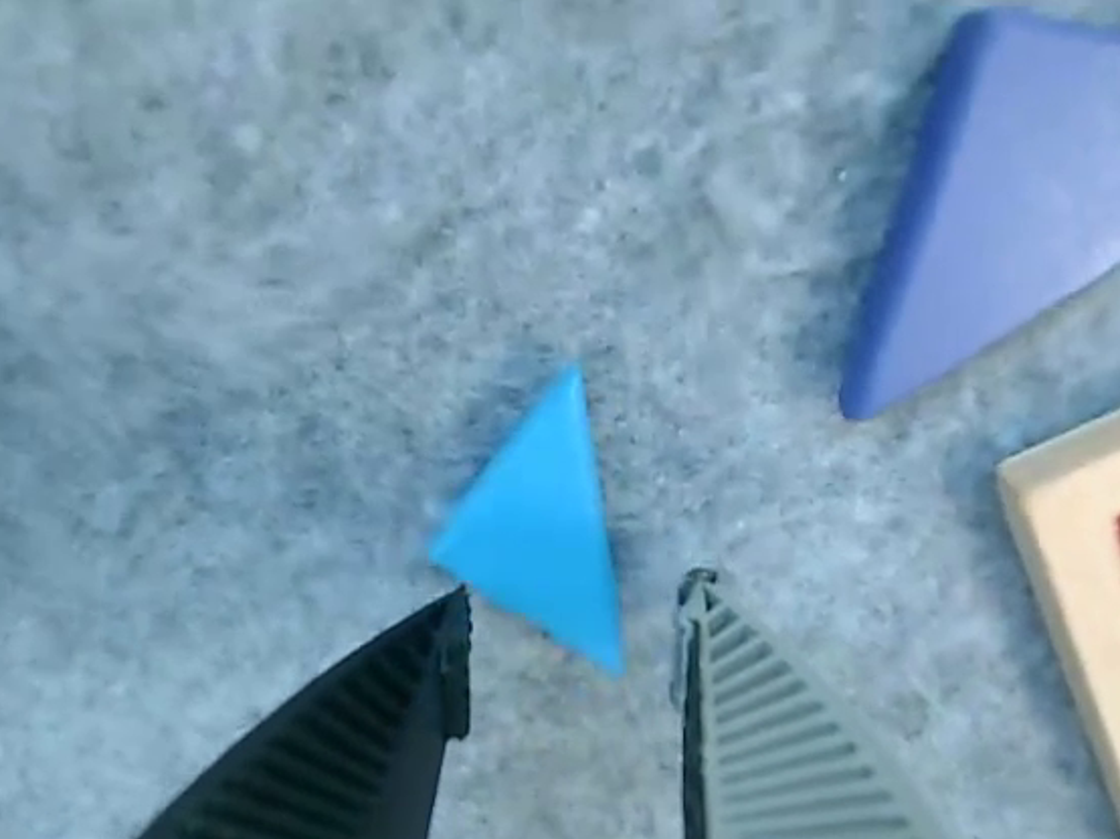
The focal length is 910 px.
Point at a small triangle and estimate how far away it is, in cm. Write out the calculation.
Pixel: (532, 528)
Edge pixels: (429, 544), (605, 518)
Apparent span = sqrt((605 - 429)**2 + (544 - 518)**2) = 178 px
True span ~ 2.5 cm
Depth = focal length * true span / apparent span = 910 * 2.5 / 178 = 12.8 cm
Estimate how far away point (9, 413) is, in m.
0.124
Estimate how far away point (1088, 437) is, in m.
0.120
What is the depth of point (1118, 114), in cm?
9.8
